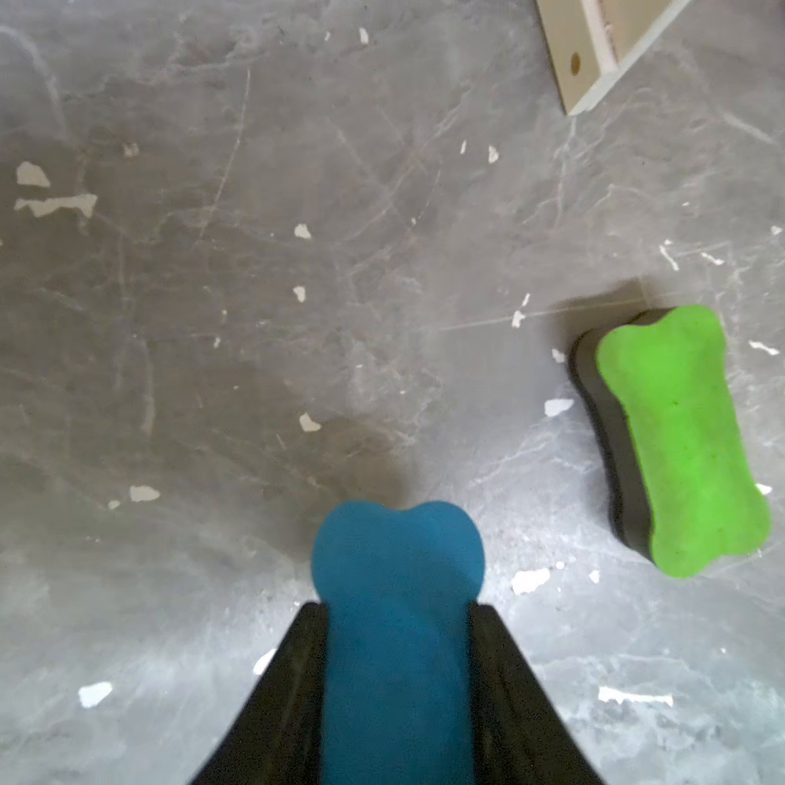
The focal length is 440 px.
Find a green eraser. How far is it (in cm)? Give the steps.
Position in the image: (659, 358)
Edge pixels: (639, 317), (724, 554)
Apparent size = √((724 - 639)² + (554 - 317)²) = 252 px
True size ≈ 6.8 cm
Distance = focal length · true size / apparent size = 440 · 6.8 / 252 = 11.9 cm
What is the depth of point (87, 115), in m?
0.13
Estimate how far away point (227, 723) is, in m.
0.14
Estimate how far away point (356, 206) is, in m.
0.14
